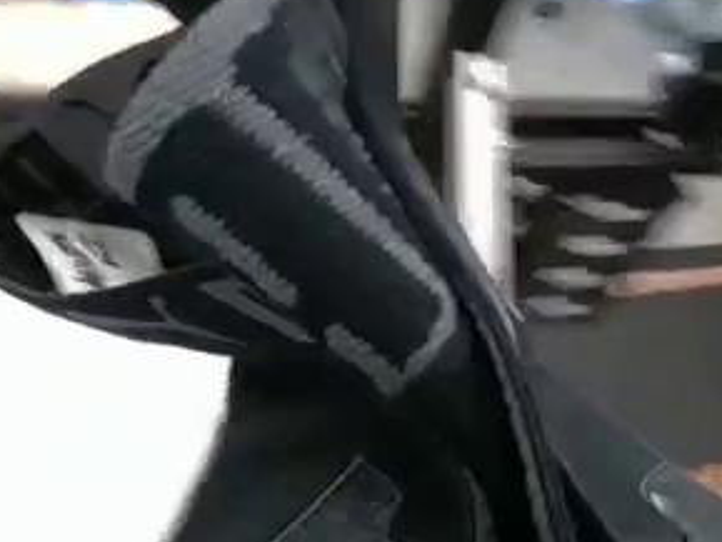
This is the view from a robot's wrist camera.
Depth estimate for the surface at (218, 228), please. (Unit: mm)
88 mm
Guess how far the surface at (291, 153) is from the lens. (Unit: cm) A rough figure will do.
9 cm
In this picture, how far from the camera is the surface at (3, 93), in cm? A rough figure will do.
52 cm
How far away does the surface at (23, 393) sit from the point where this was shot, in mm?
430 mm
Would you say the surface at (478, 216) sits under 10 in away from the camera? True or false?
False
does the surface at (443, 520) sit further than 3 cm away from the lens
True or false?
True
